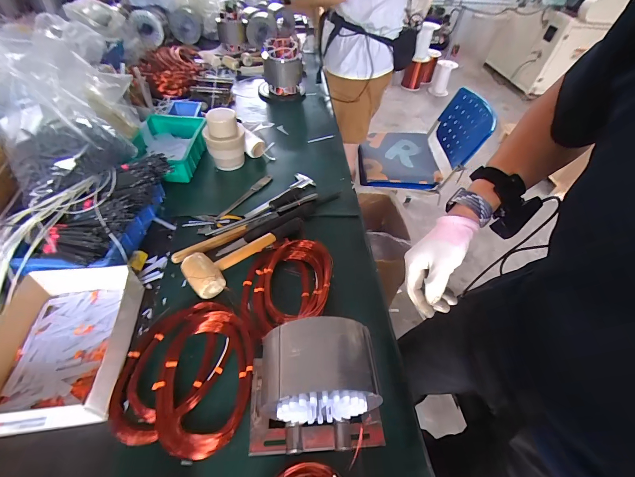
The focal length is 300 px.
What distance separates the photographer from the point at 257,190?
0.855 m

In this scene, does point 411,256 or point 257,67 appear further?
point 257,67

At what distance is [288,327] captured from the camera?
0.379 metres

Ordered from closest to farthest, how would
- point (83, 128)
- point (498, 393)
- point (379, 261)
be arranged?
point (498, 393) < point (83, 128) < point (379, 261)

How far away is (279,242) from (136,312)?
1.062 feet

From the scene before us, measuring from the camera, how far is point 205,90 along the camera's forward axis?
1.257 m

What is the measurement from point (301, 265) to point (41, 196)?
562 millimetres

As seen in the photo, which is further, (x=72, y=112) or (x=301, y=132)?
(x=301, y=132)

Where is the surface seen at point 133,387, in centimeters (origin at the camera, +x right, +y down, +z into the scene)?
(-30.4, 24.6, 49.4)

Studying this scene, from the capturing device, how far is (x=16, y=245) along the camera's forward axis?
0.559m

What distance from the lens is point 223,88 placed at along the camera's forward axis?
4.162 ft

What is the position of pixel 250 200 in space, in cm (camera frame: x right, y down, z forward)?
(-18.5, -10.5, 82.8)

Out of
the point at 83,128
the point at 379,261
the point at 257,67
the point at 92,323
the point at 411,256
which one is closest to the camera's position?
the point at 411,256

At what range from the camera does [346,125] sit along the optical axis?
4.809ft

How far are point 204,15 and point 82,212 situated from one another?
6.989 feet

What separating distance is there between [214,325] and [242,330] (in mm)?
53

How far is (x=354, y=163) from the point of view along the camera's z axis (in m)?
1.638

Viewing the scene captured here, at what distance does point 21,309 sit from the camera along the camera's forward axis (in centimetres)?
55.9

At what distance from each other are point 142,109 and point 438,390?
1.255m

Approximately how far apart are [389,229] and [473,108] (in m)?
0.847

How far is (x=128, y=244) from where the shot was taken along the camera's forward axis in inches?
25.54

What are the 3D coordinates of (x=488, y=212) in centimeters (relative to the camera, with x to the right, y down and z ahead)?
(24.0, -3.6, 41.9)

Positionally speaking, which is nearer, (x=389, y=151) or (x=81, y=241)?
(x=81, y=241)
